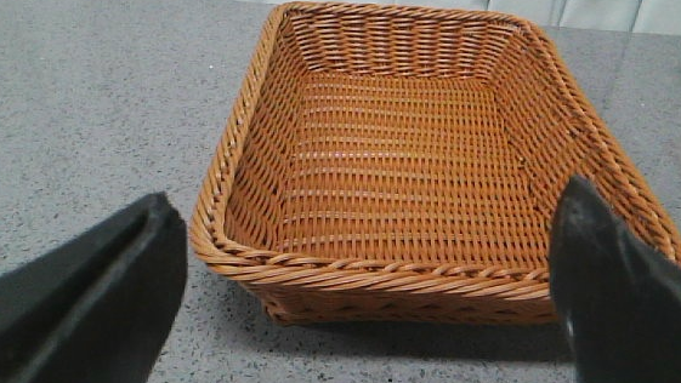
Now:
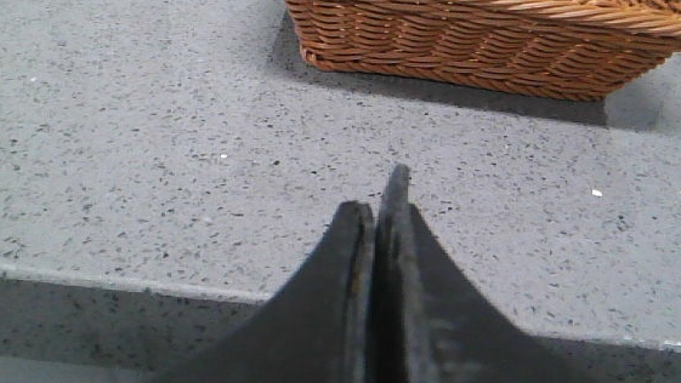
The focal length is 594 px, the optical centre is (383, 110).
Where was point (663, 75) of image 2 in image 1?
hidden
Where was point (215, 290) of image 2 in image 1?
out of view
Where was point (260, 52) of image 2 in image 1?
[220, 305]
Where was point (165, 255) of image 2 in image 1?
out of view
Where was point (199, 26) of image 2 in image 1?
hidden
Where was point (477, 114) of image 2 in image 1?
[443, 369]
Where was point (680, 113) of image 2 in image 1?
hidden
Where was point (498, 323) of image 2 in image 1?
on the gripper
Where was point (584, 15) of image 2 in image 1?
[538, 296]
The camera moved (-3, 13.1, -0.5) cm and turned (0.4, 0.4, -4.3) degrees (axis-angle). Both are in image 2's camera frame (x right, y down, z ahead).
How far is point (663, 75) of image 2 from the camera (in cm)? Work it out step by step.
In image 1: hidden, so can't triangulate
Estimated depth ≈ 39.2 cm
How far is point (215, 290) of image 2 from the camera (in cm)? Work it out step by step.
In image 1: out of view, so can't triangulate
Estimated depth ≈ 18.0 cm
